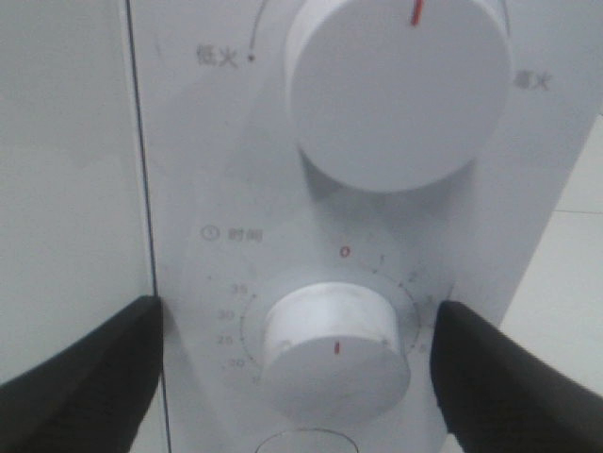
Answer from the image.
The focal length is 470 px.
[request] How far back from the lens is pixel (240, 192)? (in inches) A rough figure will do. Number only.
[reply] 4
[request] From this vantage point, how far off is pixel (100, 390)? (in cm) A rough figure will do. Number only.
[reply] 8
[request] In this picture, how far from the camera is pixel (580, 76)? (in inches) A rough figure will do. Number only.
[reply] 4
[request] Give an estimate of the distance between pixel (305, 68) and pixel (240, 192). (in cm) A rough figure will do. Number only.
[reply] 4
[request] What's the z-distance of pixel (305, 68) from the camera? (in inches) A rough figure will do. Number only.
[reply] 3
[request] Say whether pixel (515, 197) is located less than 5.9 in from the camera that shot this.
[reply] yes
